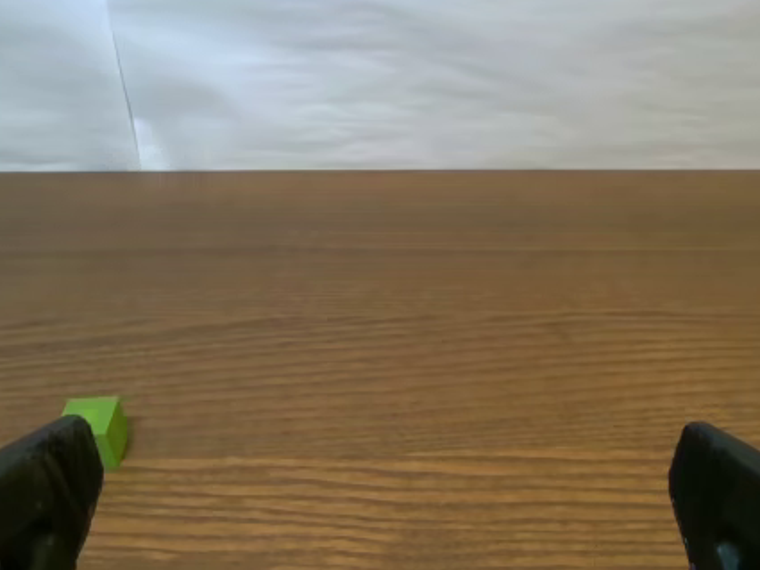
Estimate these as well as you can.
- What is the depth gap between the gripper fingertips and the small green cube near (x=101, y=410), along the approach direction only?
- 6.1 inches in the pointing direction.
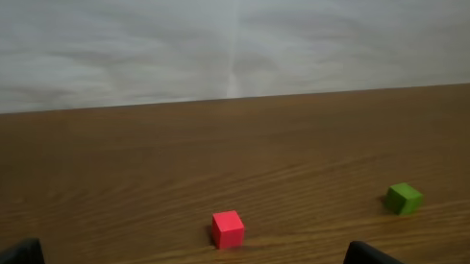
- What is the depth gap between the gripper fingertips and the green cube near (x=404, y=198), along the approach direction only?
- 9.6 inches in the pointing direction.
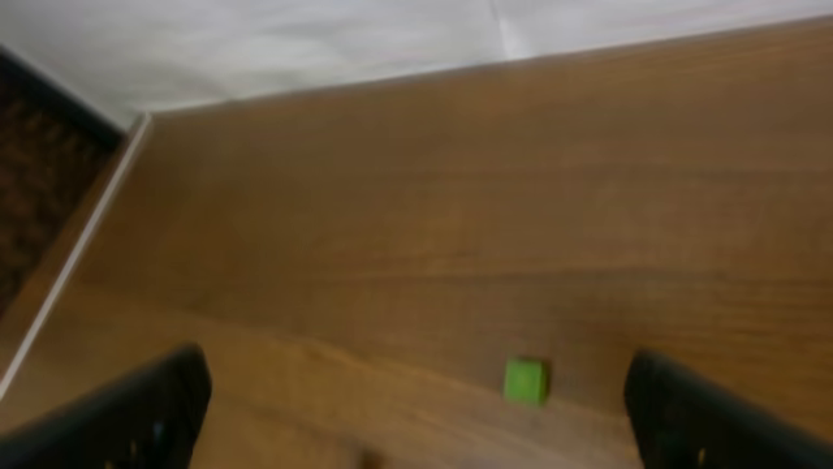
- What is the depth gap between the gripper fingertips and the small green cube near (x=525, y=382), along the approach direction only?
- 6.6 inches in the pointing direction.
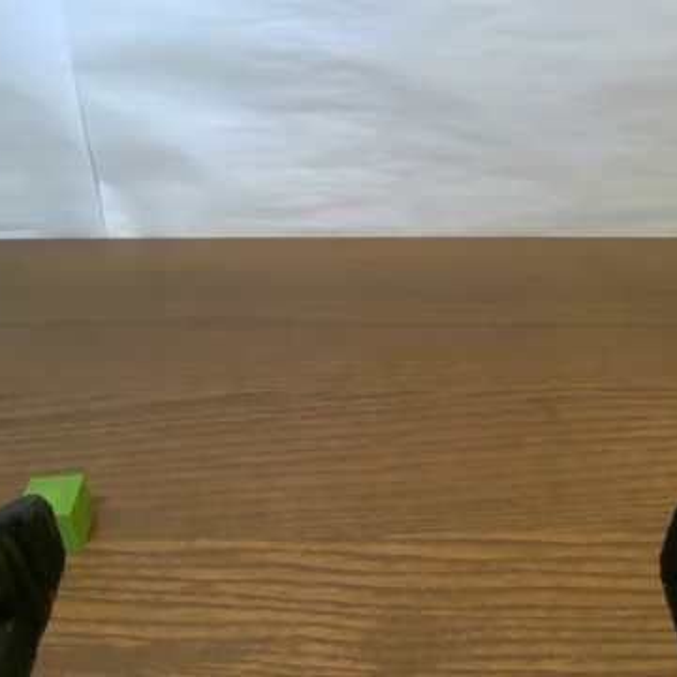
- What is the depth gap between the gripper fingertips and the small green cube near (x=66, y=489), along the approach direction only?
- 6.1 inches in the pointing direction.
